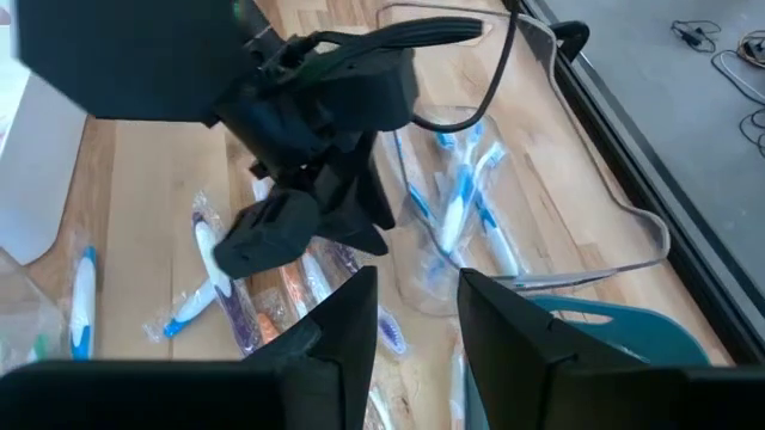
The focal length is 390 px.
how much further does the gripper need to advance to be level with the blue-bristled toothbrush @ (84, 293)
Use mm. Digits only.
126

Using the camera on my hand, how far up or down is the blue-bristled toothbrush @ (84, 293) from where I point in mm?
down: 82

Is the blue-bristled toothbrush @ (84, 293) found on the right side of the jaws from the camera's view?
No.

